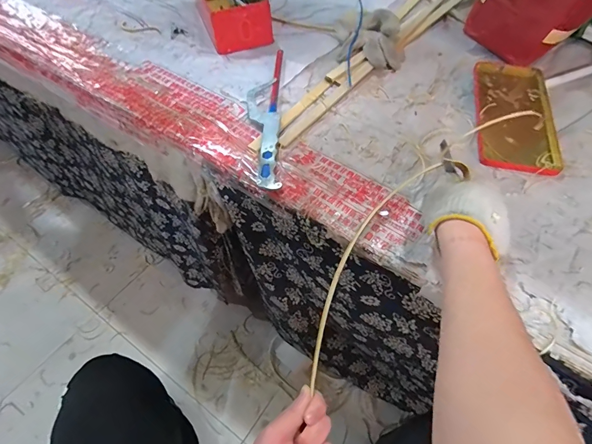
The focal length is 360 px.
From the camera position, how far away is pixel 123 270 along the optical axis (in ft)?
3.953

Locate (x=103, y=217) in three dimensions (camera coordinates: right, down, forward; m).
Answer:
(-0.706, -0.017, 1.308)

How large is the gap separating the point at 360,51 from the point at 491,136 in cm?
29.0

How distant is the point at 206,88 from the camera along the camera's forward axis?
23.44 inches

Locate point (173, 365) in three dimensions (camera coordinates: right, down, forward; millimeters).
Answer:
(-352, 412, 1023)

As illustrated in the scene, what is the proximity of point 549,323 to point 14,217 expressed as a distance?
1.602m

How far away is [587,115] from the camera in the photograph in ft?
1.930

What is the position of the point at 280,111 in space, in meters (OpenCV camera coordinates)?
(-0.024, -0.178, 0.572)

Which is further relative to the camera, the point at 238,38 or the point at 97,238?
the point at 97,238

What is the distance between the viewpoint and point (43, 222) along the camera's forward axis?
51.84 inches

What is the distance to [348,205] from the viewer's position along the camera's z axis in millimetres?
465

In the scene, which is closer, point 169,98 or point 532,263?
point 532,263

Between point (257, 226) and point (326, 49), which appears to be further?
point (326, 49)

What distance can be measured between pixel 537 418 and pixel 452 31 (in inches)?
30.78

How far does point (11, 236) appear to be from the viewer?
125.8 cm

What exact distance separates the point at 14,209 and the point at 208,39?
3.622ft

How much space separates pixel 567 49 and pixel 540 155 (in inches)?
14.34

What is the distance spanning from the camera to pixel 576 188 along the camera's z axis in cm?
48.4

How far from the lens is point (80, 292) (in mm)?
1154

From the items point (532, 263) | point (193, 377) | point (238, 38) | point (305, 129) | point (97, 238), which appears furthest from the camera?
point (97, 238)

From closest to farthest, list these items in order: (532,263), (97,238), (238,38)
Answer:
(532,263)
(238,38)
(97,238)

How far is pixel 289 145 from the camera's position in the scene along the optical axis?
52.5 centimetres

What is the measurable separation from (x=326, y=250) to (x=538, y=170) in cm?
32.1
